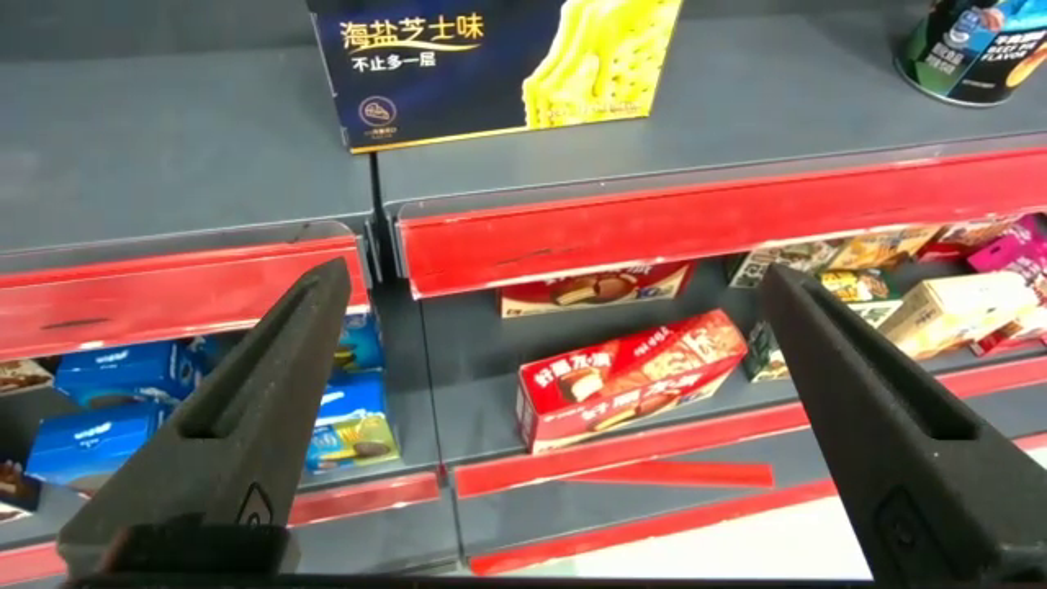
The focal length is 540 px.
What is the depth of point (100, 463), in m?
0.424
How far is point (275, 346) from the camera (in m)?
0.091
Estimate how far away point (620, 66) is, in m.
0.247
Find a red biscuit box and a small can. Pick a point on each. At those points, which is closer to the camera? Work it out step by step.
Red biscuit box: at (597, 386), depth ≈ 50.0 cm
Small can: at (975, 48), depth ≈ 26.7 cm
Depths: 26.7 < 50.0
Closer to the camera: small can
